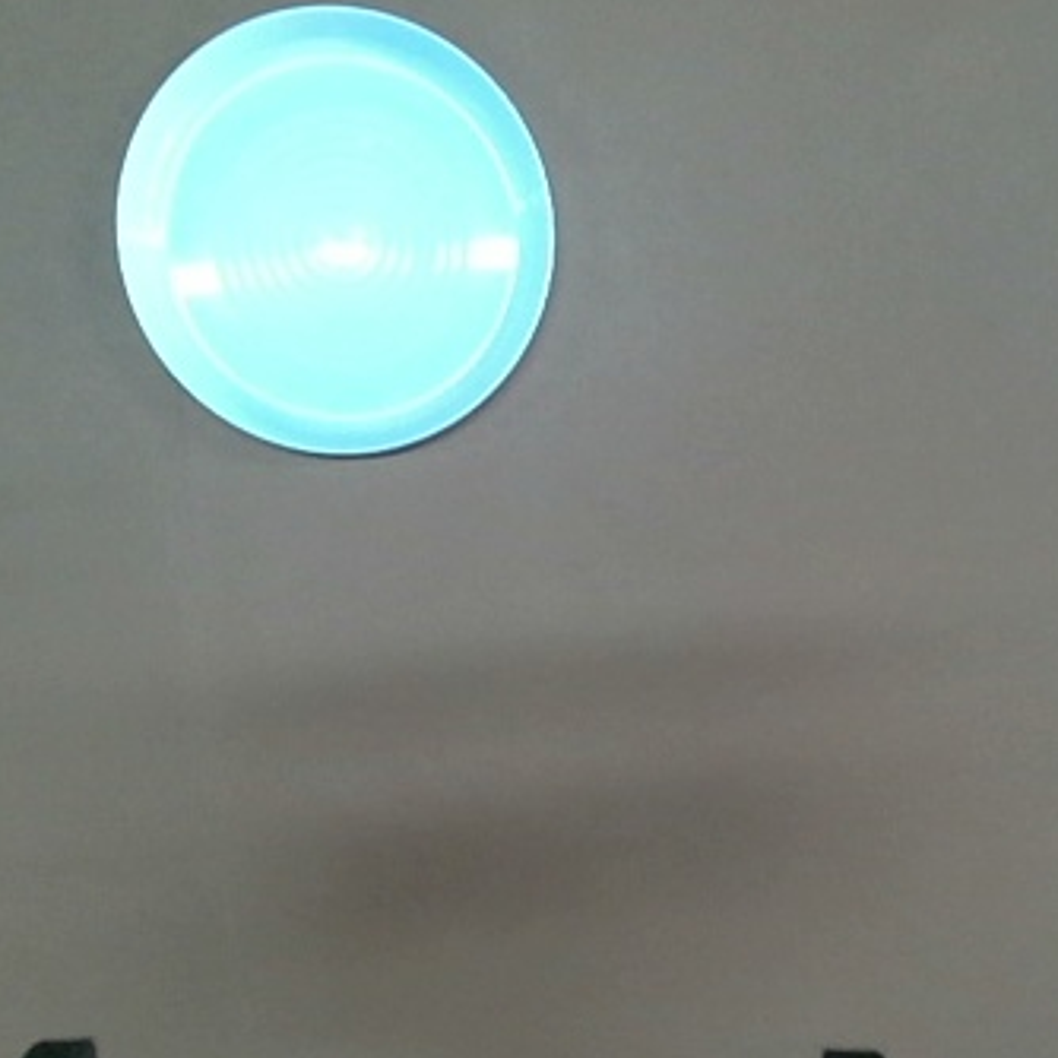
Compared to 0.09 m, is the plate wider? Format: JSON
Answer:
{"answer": true}
